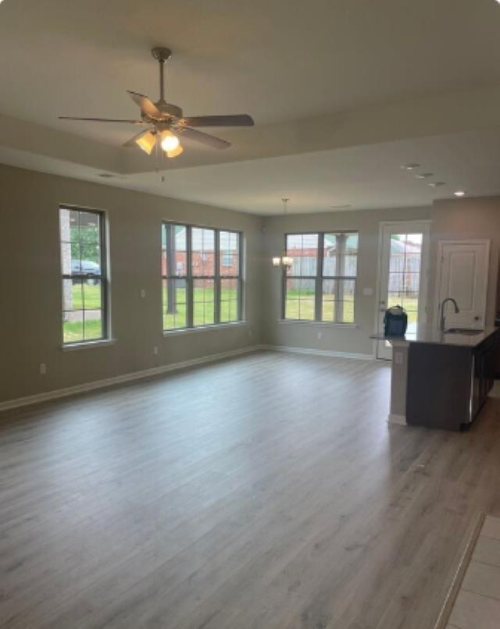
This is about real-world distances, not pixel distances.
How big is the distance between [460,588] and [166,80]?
3.62m

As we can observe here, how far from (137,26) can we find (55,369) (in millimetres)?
4105

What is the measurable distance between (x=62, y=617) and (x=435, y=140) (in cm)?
403

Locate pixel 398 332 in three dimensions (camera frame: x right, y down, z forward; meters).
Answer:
(1.54, 0.18, 4.90)

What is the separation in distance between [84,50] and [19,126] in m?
1.72

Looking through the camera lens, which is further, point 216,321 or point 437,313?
point 216,321

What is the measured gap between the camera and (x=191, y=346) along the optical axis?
25.2ft

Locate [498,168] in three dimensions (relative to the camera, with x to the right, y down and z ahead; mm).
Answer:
(2557, -1502, 4848)

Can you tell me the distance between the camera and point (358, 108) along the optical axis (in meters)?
3.97

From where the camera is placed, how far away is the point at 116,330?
636cm

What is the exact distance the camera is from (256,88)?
11.7ft

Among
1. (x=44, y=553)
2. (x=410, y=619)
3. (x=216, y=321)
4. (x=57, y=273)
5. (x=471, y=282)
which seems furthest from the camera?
(x=216, y=321)

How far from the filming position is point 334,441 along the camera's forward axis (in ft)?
13.9

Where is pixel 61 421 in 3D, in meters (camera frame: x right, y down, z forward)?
(-1.88, 1.07, 4.69)

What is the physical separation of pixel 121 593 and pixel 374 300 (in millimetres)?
6812

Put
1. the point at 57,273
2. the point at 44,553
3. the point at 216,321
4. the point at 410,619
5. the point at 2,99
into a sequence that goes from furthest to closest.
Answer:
1. the point at 216,321
2. the point at 57,273
3. the point at 2,99
4. the point at 44,553
5. the point at 410,619

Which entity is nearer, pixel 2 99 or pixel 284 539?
pixel 284 539

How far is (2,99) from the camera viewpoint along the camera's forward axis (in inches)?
151

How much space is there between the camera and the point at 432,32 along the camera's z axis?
2.72 meters

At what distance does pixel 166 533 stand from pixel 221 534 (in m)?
0.32

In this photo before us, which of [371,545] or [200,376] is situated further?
[200,376]

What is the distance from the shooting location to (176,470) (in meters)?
3.55

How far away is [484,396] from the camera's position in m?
5.27
